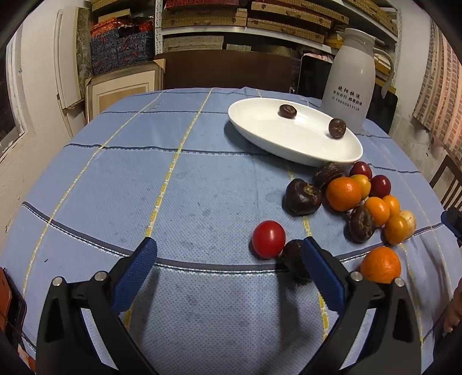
For the small red tomato seen at (268, 237), the width is 0.03 m.
Of the dark brown fruit seen at (303, 198) and the small red tomato seen at (268, 237), the camera is farther from the dark brown fruit.
Comparing the white plate seen at (302, 140) with the orange seen at (344, 190), the object at greater depth is the white plate.
